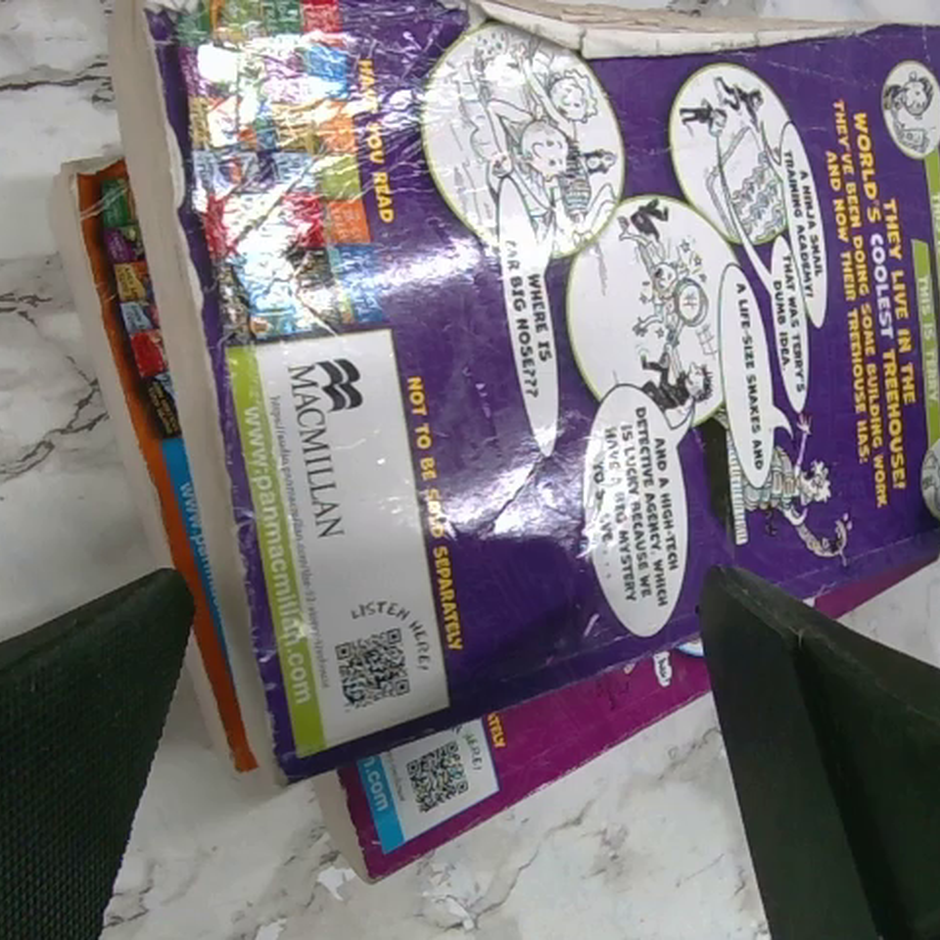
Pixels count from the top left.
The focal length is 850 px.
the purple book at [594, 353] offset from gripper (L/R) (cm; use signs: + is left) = -2.9
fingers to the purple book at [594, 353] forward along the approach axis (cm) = 4.2
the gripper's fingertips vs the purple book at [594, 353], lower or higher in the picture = lower
